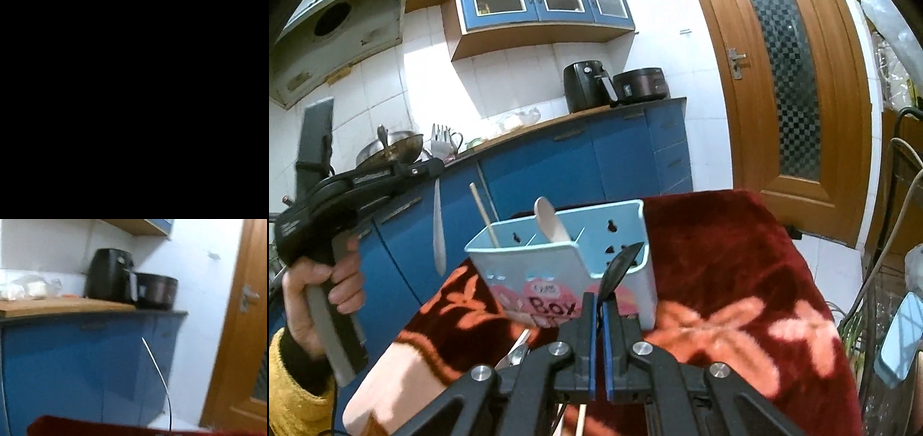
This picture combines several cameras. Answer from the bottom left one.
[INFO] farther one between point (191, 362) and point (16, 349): point (191, 362)
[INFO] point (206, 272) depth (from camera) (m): 1.48
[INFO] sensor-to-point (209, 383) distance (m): 1.50
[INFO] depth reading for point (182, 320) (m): 1.58
